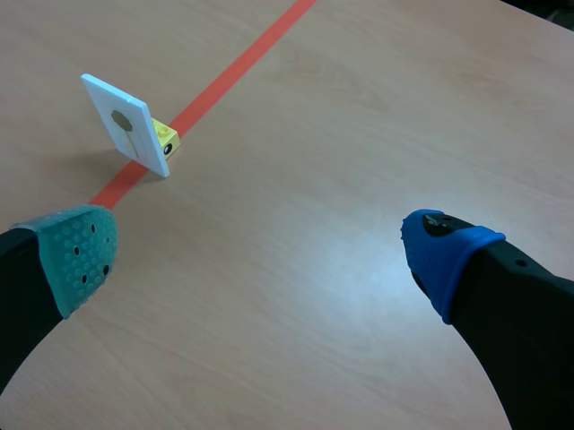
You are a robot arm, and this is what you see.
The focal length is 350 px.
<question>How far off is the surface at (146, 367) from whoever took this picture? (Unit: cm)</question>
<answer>25.5 centimeters.</answer>
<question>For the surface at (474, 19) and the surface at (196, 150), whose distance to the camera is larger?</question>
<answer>The surface at (474, 19).</answer>
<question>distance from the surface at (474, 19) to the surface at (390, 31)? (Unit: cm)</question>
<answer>13.3 centimeters.</answer>
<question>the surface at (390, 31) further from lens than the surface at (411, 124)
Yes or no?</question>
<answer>Yes.</answer>
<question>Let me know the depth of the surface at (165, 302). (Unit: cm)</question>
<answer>27.6 centimeters.</answer>
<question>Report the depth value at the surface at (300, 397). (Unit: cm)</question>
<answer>25.8 centimeters.</answer>
